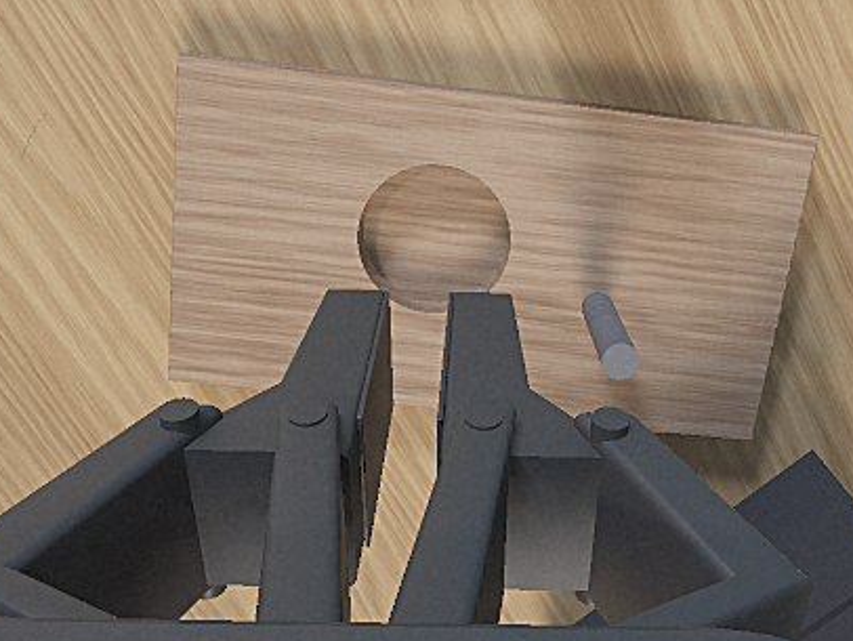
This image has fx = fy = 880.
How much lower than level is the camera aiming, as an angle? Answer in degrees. 71 deg
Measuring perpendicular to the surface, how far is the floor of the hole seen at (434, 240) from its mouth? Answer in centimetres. 1 centimetre
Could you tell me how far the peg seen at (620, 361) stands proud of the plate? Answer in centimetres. 4 centimetres
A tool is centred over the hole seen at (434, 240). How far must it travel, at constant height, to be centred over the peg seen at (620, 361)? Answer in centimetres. 5 centimetres
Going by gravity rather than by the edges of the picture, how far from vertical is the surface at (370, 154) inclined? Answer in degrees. 90 deg
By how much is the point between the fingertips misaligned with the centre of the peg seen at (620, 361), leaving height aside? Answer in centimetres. 5 centimetres
